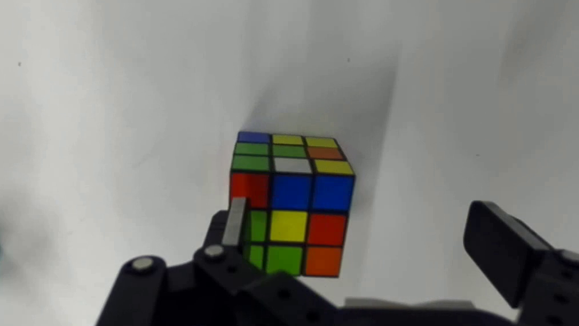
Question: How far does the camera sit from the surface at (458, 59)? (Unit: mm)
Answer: In camera coordinates, the surface at (458, 59) has a depth of 203 mm.

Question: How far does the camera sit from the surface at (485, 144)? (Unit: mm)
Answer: In camera coordinates, the surface at (485, 144) has a depth of 223 mm.

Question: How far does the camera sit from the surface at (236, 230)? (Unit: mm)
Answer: In camera coordinates, the surface at (236, 230) has a depth of 133 mm.

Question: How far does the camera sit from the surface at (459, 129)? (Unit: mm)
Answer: In camera coordinates, the surface at (459, 129) has a depth of 218 mm.

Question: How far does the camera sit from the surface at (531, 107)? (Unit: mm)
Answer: In camera coordinates, the surface at (531, 107) has a depth of 217 mm.

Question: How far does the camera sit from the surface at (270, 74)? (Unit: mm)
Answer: In camera coordinates, the surface at (270, 74) has a depth of 198 mm.

